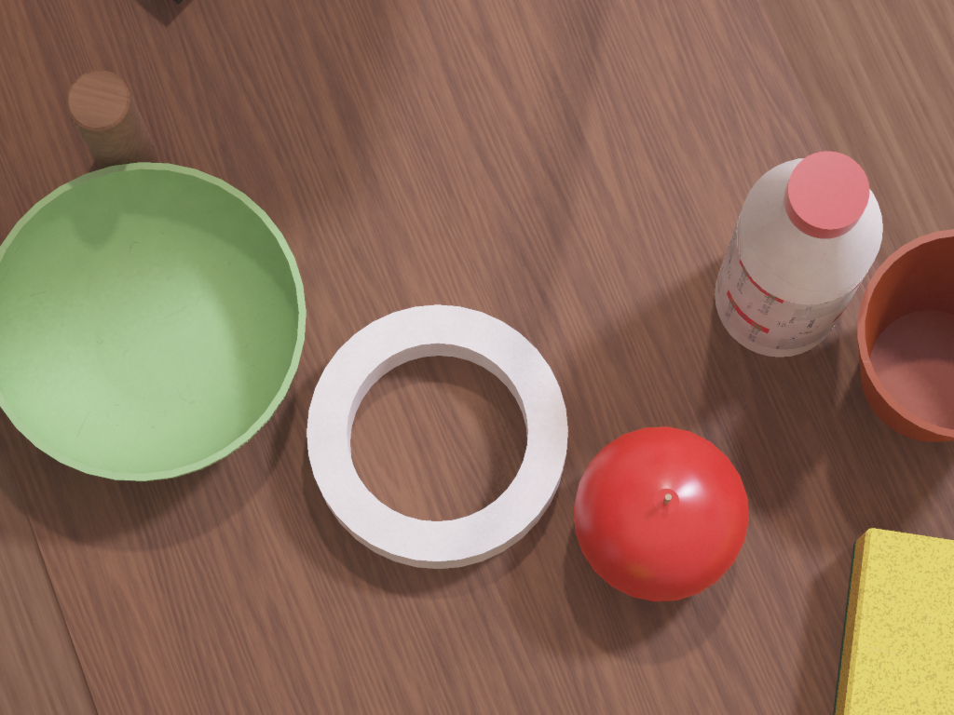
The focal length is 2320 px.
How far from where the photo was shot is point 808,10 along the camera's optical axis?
1.04m

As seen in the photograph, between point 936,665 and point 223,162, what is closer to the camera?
point 936,665

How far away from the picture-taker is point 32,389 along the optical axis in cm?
98.0

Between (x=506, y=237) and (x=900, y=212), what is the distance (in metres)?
0.17

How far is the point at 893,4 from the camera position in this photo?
1037 millimetres

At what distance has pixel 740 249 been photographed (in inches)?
35.78

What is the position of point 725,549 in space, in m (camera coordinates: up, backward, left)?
(-0.077, -0.929, -0.100)

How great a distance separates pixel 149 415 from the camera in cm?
99.2

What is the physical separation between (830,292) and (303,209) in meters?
0.25

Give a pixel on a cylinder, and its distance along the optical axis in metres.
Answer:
(109,120), 0.942 metres

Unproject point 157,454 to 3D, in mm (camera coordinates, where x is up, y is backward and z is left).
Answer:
(-41, -976, 134)

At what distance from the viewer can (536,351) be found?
977 mm

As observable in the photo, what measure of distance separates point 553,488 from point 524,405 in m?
0.04

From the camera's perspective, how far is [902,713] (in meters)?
0.93

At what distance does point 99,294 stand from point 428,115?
0.16 m

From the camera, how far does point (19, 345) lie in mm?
983

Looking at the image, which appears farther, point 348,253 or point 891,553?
point 348,253
